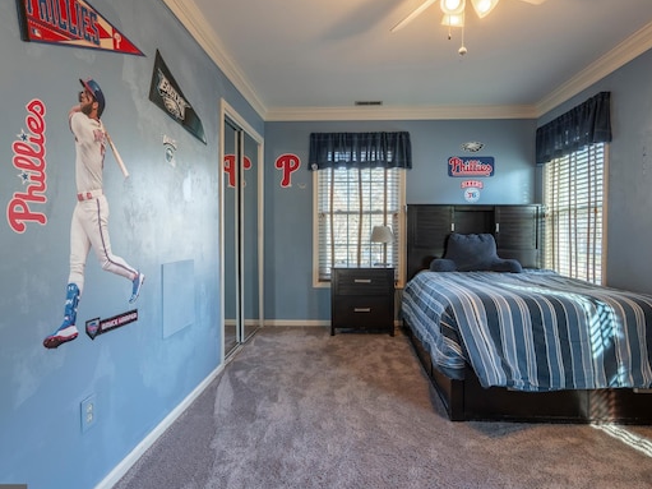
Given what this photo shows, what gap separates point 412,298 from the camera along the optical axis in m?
3.15

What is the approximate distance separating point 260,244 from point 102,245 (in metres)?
2.46

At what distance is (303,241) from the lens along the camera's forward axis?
4.01m

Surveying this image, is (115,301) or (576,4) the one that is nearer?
(115,301)

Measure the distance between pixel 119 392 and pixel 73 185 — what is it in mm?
961

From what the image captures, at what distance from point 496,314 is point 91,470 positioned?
6.85 feet

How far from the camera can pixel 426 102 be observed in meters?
3.58

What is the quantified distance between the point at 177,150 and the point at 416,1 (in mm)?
1783

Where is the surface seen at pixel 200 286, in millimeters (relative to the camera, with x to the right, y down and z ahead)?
(-892, 302, 2403)

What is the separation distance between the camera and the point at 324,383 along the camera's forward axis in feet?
8.04

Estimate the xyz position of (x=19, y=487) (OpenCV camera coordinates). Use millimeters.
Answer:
(-1003, 798, 1146)

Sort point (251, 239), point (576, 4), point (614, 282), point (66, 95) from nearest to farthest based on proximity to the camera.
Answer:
point (66, 95) → point (576, 4) → point (614, 282) → point (251, 239)

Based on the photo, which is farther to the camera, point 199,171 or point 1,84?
point 199,171

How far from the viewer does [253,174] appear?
3.94 m

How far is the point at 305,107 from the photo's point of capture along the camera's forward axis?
3.85 meters

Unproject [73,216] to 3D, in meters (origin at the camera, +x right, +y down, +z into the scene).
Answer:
(-0.97, -0.11, 1.32)

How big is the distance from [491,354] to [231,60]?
2967mm

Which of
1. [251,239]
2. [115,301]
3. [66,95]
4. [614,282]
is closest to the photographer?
[66,95]

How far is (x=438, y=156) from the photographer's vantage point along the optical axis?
3.80 m

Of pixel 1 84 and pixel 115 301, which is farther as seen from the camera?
pixel 115 301

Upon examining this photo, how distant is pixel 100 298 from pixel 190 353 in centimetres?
94

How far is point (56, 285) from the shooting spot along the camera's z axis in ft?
4.16

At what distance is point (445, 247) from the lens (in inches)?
144
